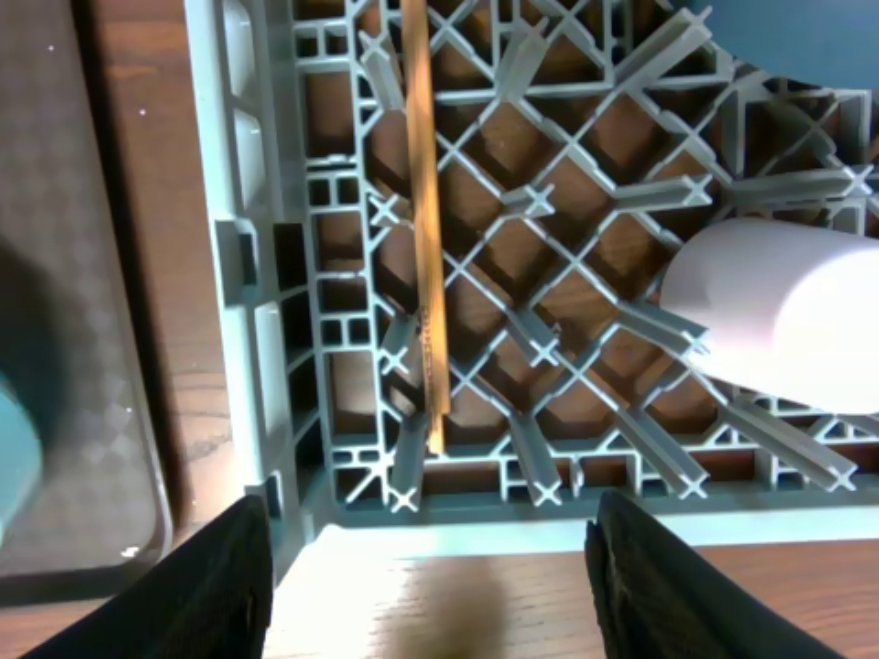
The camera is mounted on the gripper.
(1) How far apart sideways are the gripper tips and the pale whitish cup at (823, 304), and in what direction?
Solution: Right by 12.8 cm
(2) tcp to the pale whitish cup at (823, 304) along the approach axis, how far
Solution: 10.3 cm
